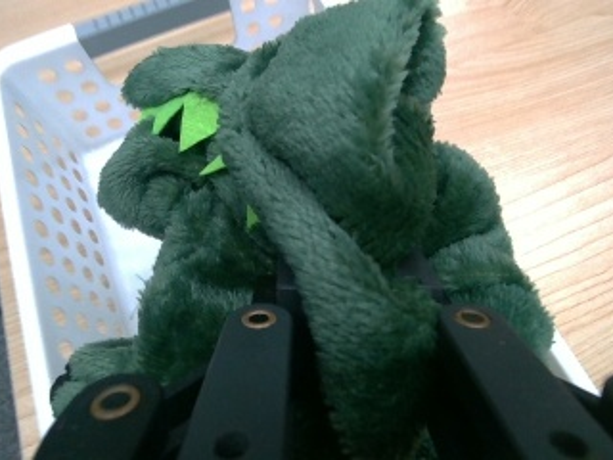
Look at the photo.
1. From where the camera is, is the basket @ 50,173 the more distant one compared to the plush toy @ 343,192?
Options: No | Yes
Yes
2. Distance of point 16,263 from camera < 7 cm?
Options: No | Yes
No
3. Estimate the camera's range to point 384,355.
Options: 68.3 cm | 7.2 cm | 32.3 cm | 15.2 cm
7.2 cm
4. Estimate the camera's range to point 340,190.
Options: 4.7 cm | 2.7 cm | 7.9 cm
7.9 cm
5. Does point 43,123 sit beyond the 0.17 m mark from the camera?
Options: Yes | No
Yes
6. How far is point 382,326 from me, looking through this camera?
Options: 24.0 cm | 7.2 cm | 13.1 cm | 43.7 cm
7.2 cm
